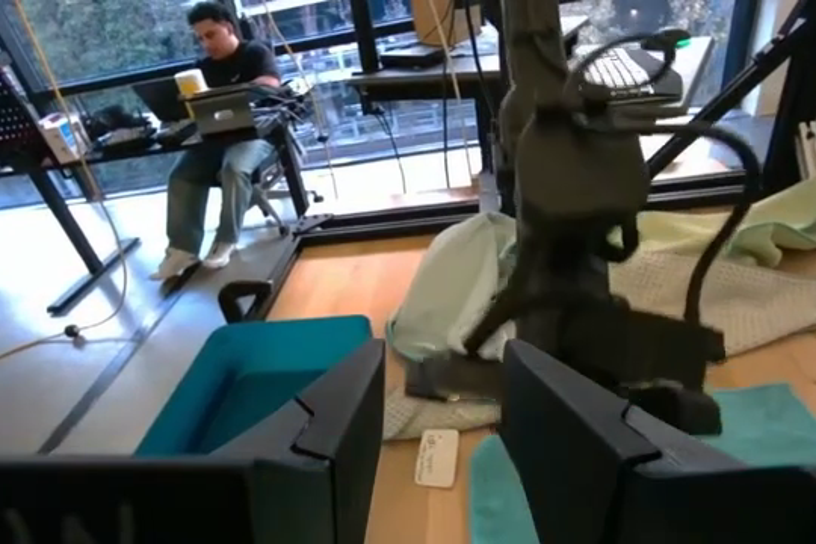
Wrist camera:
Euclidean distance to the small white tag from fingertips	367 mm
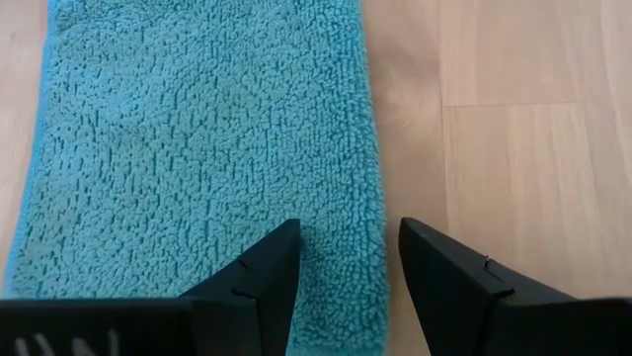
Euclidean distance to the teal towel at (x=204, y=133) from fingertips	74 mm
